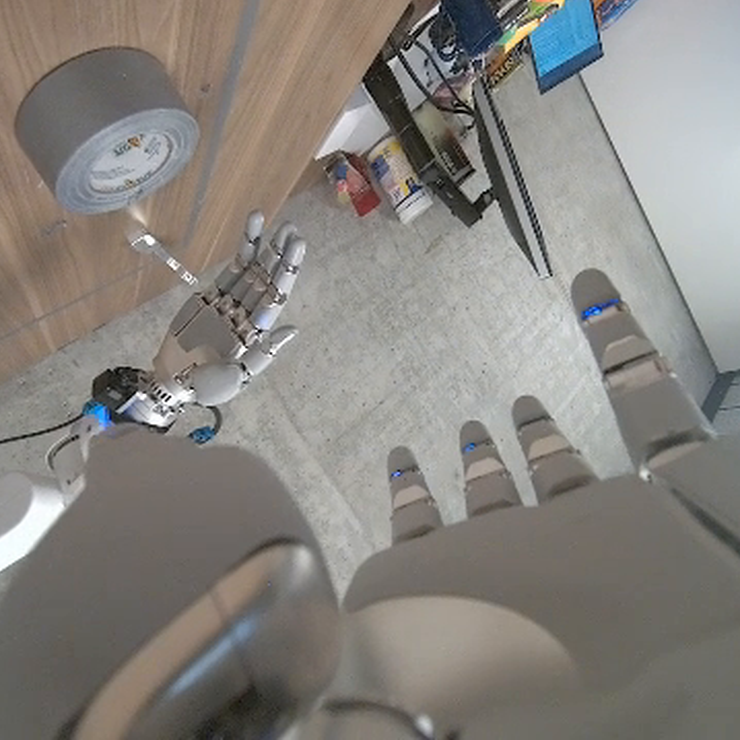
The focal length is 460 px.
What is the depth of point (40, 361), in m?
0.912
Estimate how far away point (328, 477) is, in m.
1.174
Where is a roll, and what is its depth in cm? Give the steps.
Location: (108, 132)
Edge pixels: (37, 172), (171, 87)
Size in the image = √((171 - 37)² + (172 - 87)²) = 159 px
Actual size ≈ 12.6 cm
Depth = focal length × actual size / size in the image = 460 × 12.6 / 159 = 36.5 cm
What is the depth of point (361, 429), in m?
1.243
